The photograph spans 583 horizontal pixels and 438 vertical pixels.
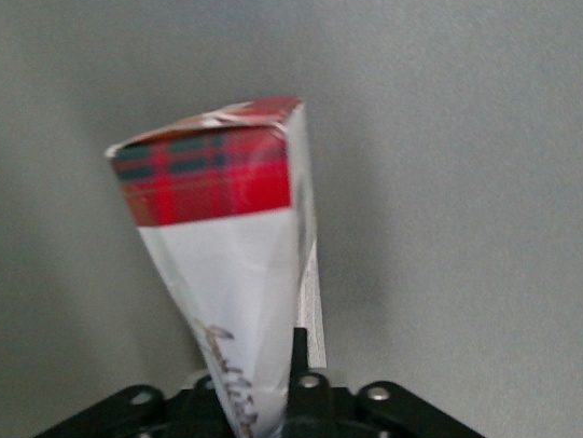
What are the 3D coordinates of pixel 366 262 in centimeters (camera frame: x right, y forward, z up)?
(3.6, 20.0, -2.1)

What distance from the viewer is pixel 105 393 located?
0.238m

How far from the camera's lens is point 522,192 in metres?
0.183

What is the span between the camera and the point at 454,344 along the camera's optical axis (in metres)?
0.206

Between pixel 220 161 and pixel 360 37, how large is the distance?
11.1 centimetres

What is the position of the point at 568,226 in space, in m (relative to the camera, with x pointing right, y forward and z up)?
(0.124, 0.184, -0.003)

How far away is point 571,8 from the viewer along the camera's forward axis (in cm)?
16.1

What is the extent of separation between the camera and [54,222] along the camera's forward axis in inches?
8.33

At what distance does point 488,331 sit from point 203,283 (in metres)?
0.160

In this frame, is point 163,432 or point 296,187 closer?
point 163,432

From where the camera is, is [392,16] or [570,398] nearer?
[392,16]

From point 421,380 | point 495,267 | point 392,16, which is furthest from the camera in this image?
point 421,380

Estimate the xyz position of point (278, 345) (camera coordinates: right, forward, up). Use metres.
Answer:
(-0.003, 0.111, -0.033)

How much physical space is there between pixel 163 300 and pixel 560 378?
204 millimetres

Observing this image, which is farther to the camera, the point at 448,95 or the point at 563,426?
the point at 563,426

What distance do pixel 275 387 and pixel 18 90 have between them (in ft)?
0.595

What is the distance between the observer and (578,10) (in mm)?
161

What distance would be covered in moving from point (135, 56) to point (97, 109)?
0.031 metres

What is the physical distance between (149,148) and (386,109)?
4.62 inches

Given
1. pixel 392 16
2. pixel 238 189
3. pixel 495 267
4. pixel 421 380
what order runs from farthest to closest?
pixel 421 380
pixel 495 267
pixel 392 16
pixel 238 189

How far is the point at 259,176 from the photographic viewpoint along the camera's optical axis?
0.095 m

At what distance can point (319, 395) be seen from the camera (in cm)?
10.9

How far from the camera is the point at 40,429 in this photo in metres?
0.250
